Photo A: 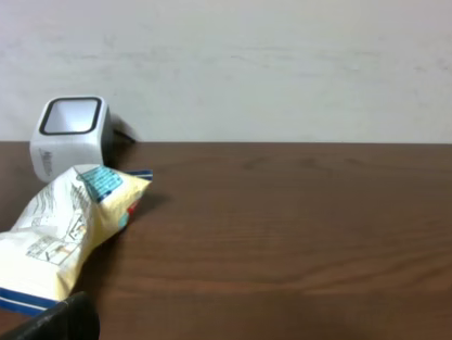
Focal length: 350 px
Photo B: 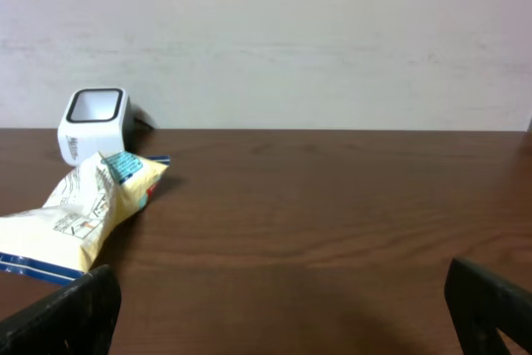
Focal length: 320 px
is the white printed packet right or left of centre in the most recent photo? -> Left
